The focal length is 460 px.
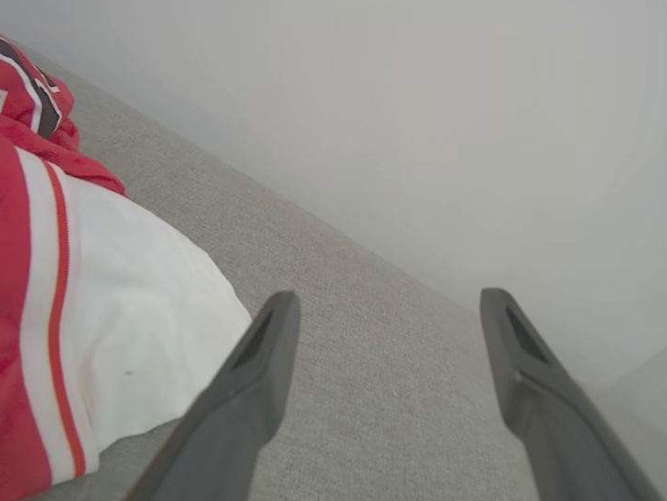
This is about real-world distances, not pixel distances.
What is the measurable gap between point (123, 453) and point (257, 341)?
5.22 inches

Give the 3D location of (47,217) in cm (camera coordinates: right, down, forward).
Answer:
(-10.3, -1.2, 17.7)

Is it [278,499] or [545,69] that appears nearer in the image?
[278,499]

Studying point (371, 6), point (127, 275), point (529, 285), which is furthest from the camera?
point (529, 285)

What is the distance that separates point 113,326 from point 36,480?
58mm

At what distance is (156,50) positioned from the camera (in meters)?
0.507

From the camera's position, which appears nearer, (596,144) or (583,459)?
(583,459)

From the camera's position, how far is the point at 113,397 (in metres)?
0.193

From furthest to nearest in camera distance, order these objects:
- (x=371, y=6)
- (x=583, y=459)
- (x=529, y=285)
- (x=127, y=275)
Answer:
(x=529, y=285) → (x=371, y=6) → (x=127, y=275) → (x=583, y=459)

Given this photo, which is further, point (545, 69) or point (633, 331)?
point (633, 331)

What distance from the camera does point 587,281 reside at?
61.6 cm

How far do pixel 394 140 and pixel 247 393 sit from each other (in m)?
0.483

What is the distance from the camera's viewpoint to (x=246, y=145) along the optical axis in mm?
555

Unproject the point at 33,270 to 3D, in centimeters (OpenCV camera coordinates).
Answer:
(-10.5, 0.7, 17.3)

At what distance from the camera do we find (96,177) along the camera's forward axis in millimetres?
218

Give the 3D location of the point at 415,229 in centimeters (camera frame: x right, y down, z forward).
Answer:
(10.7, -2.8, 59.5)

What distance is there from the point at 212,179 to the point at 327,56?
0.218 meters

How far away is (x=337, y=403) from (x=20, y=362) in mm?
146

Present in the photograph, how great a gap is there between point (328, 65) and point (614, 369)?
0.654 m

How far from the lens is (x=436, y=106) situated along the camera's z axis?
50.0 centimetres

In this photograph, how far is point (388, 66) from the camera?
0.483 m

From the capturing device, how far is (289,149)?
55.1cm

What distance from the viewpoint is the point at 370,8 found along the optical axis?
0.451 meters
